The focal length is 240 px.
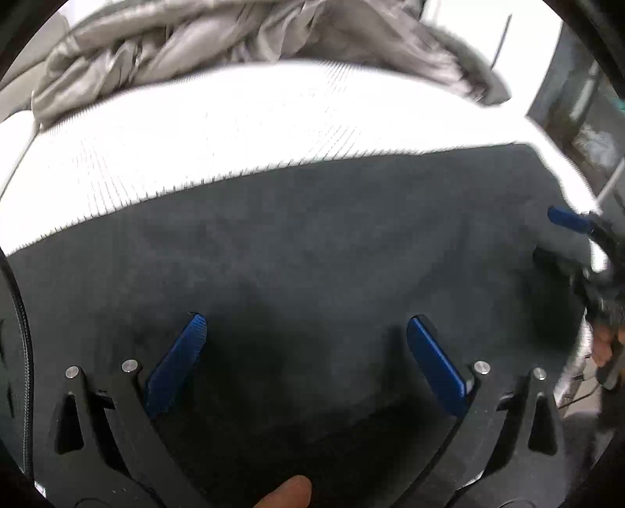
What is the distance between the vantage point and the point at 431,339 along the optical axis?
90 millimetres

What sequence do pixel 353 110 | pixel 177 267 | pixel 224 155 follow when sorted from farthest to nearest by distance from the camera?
pixel 353 110, pixel 224 155, pixel 177 267

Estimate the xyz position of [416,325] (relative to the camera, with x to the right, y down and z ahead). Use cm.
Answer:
(5.5, 3.8, 10.5)

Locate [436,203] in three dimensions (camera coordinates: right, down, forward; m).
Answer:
(0.133, -0.046, 0.215)

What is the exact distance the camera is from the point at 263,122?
0.302m

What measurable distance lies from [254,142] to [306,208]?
0.448 feet

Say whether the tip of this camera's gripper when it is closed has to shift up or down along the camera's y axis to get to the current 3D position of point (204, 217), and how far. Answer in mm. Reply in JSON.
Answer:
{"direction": "up", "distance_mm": 61}

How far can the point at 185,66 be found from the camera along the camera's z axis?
1.233 feet

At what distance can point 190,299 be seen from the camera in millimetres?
143

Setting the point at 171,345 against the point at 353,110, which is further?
the point at 353,110

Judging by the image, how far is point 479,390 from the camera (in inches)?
2.13

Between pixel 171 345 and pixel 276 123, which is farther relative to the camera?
pixel 276 123

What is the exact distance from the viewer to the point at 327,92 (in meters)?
0.392

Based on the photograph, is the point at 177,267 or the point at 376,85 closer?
the point at 177,267

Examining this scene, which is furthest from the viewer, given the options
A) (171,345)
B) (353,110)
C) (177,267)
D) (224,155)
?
(353,110)

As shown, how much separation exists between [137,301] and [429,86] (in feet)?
2.816

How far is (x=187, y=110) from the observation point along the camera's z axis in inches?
12.35

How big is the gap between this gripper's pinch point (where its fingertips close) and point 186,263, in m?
0.094

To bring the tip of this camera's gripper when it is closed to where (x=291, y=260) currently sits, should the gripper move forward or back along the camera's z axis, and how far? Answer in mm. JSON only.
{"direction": "forward", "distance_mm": 34}

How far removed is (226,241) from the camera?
17.4cm

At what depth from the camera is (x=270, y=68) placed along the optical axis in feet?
1.474

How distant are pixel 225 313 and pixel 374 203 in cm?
15.4

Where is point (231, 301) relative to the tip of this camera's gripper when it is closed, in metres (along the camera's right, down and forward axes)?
(-0.047, -0.001, 0.015)

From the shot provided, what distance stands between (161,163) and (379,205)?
0.809 ft

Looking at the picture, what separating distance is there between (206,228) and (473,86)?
1012 millimetres

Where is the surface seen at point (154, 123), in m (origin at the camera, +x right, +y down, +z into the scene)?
(-0.243, -0.201, 0.288)

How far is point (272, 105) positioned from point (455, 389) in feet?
1.338
